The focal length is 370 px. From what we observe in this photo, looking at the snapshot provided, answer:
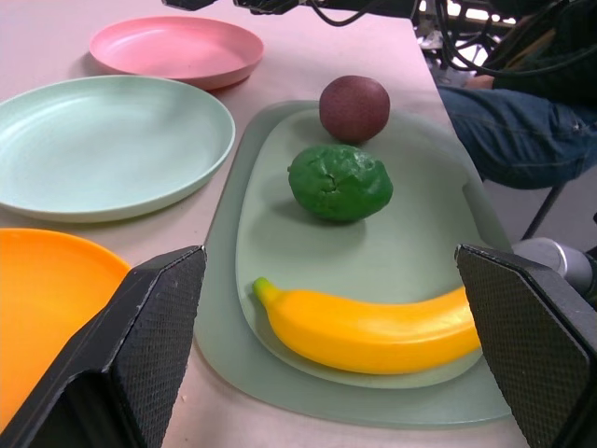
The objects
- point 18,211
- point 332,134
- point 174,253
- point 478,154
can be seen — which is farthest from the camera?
point 478,154

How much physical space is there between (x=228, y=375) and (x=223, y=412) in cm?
1.6

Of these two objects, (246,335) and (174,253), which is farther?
(246,335)

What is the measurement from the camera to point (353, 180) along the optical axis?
0.23 m

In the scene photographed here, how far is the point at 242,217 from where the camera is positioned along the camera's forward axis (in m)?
0.25

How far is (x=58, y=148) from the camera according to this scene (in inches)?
11.34

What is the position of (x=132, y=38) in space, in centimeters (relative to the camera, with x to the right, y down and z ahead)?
(-20.9, -23.7, 45.6)

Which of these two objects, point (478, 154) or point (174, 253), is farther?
point (478, 154)

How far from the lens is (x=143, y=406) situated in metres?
0.06

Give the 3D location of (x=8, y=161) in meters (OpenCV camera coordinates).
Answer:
(-0.217, -0.049, 0.270)

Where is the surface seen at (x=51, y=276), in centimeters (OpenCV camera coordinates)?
(-13.5, 2.7, 19.8)

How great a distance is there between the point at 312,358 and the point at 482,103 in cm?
85.0

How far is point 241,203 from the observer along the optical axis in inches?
10.40

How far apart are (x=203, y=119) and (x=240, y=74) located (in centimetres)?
9.8

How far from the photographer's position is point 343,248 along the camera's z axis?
24.3cm

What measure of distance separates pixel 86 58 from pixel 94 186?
0.24 m

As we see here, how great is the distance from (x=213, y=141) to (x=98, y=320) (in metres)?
0.26

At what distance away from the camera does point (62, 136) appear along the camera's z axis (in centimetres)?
29.8

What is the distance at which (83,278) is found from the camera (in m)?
0.20

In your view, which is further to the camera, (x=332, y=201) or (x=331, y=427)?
(x=332, y=201)

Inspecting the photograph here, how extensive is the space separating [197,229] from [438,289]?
159 millimetres

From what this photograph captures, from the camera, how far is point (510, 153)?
2.718ft

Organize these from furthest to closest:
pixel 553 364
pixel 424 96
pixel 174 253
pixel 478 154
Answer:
1. pixel 478 154
2. pixel 424 96
3. pixel 174 253
4. pixel 553 364
